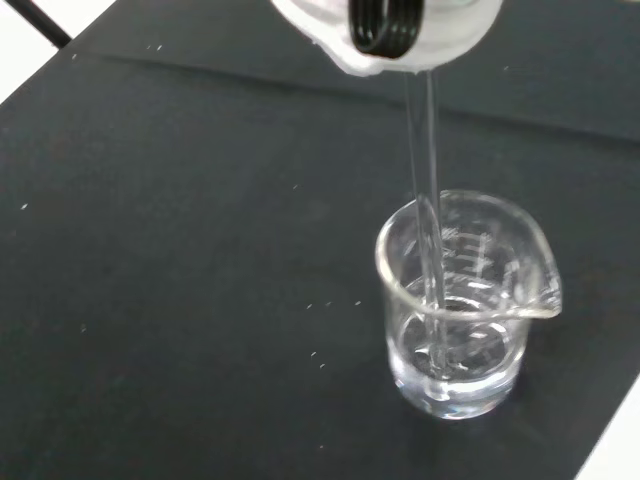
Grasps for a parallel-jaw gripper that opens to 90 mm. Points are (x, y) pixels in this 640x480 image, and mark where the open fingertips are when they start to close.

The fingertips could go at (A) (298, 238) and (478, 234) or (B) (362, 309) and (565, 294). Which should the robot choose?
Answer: B

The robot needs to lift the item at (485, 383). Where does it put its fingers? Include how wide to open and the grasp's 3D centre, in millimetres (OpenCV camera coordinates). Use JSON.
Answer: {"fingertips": [[361, 276], [570, 299]], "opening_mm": 90, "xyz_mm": [62, 21, 271]}

